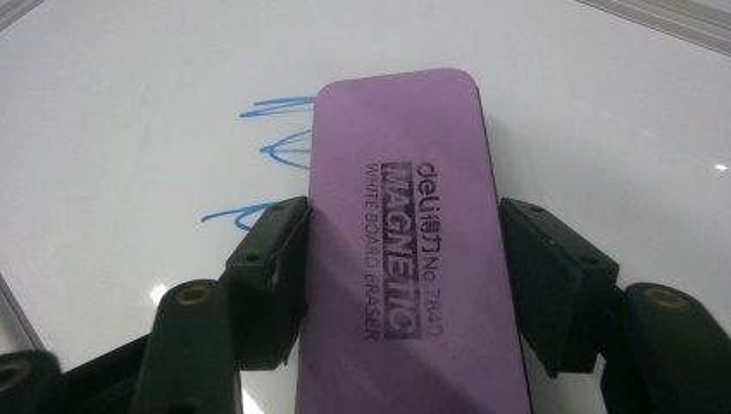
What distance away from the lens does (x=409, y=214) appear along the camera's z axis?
0.281 ft

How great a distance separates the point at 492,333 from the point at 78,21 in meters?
0.26

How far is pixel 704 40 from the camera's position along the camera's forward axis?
0.454 ft

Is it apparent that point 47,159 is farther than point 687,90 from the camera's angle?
Yes

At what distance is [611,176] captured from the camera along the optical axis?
0.406ft

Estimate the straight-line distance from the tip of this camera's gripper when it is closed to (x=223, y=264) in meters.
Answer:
0.06

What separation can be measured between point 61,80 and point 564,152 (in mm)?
234

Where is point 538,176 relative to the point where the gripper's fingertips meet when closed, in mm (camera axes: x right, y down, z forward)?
(50, -17, 15)

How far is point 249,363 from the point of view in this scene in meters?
0.07

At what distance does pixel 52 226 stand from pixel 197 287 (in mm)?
128

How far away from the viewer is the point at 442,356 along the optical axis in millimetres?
75

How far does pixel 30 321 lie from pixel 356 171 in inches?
5.38

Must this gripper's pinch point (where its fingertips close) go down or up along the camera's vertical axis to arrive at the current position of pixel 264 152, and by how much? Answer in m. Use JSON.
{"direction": "up", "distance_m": 0.028}

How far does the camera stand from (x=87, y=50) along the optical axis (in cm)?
19.3

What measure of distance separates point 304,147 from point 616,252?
4.41 inches

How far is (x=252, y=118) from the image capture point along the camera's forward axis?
0.514 feet

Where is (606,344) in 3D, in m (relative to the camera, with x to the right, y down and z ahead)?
(0.043, 0.024, 0.066)

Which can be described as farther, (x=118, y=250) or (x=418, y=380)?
(x=118, y=250)

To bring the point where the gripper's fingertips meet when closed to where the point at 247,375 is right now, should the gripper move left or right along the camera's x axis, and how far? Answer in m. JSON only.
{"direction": "left", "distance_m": 0.043}

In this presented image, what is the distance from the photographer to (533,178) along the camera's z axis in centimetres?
12.8

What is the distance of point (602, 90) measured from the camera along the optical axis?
137mm

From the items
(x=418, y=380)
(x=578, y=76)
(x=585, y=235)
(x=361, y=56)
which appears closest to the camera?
(x=418, y=380)

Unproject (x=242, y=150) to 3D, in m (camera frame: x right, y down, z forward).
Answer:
(-0.049, -0.022, 0.151)

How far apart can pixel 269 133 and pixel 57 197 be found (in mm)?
95

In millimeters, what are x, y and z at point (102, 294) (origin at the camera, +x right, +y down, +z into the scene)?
(-95, 32, 135)

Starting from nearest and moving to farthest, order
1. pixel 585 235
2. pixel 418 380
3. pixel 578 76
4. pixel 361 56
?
pixel 418 380, pixel 585 235, pixel 578 76, pixel 361 56
